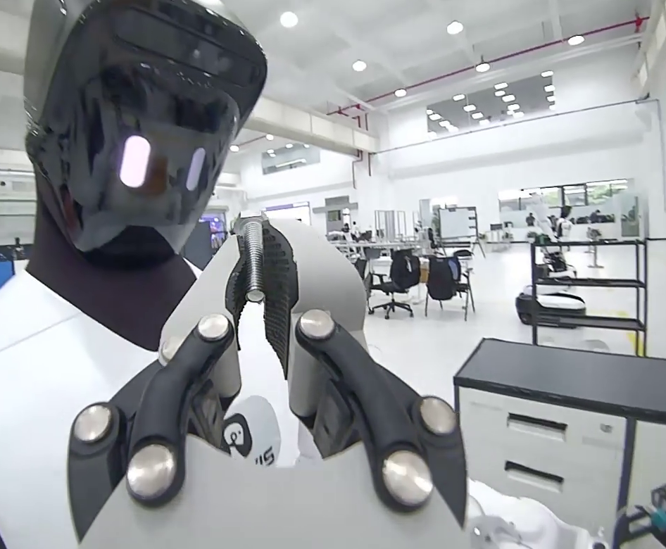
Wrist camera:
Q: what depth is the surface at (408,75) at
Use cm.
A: Maybe 599.5 centimeters.
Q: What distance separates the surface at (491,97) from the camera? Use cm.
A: Roughly 646.5 centimeters.
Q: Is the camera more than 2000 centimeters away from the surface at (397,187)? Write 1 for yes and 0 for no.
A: 0
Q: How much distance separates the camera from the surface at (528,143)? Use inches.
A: It's about 248.1 inches away.
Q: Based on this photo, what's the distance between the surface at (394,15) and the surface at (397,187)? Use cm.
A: It comes to 359.9 centimeters.
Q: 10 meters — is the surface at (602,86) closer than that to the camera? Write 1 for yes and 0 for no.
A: 1
